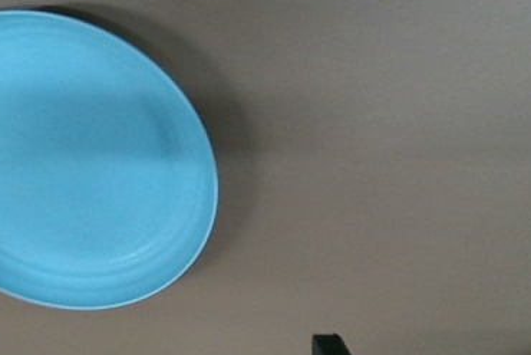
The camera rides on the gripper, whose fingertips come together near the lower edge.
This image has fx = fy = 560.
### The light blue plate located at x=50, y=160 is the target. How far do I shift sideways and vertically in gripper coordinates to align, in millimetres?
The in-plane displacement from the gripper axis to the light blue plate located at x=50, y=160 amounts to 72 millimetres left and 26 millimetres up.

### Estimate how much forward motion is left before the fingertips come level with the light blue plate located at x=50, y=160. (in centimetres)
The light blue plate located at x=50, y=160 is 18.5 centimetres ahead.

